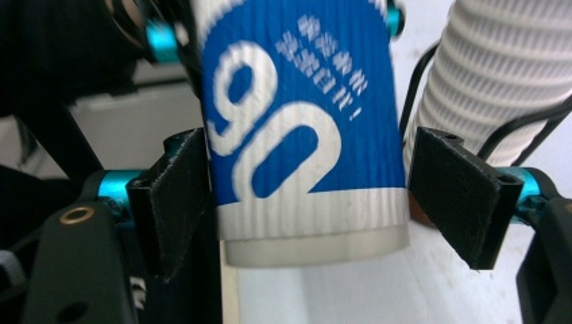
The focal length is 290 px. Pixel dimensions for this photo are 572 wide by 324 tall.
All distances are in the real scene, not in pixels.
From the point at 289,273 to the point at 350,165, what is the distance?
0.572ft

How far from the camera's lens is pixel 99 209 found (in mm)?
65

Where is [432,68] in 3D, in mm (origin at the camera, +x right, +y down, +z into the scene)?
(99, -63, 197)

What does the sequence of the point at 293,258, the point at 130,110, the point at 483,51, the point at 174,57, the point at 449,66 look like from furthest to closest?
the point at 130,110
the point at 449,66
the point at 483,51
the point at 174,57
the point at 293,258

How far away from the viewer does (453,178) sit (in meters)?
0.087

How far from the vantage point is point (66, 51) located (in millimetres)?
273

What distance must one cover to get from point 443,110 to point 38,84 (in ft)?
1.254

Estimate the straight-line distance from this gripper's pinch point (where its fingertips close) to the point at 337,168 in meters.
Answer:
0.022

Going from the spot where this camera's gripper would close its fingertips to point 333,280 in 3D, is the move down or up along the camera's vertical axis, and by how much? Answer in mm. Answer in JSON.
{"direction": "down", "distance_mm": 89}

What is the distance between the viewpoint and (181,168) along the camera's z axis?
8.2 cm

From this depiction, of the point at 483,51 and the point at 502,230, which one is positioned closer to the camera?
the point at 502,230

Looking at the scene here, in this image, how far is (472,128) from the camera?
183 millimetres

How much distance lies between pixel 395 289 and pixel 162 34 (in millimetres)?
229

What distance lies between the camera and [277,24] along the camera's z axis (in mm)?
93

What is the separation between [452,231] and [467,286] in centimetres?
17.8

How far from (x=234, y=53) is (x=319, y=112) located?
34 millimetres

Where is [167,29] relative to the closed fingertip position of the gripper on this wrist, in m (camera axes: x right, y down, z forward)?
(-0.056, -0.060, 0.005)

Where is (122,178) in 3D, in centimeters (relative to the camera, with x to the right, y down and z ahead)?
(-4.6, 0.5, 8.2)

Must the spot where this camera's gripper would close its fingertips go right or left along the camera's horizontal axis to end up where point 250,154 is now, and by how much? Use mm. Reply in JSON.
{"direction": "left", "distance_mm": 20}

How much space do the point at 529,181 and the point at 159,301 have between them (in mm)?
249

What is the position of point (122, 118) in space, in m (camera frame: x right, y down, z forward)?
(-0.787, -0.208, 1.402)

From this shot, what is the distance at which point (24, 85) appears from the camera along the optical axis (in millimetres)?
300

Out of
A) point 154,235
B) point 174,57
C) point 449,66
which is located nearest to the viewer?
point 154,235

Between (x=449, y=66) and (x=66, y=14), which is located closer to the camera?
(x=449, y=66)

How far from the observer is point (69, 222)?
62mm

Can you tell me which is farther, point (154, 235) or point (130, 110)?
point (130, 110)

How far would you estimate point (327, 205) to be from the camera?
9.2 centimetres
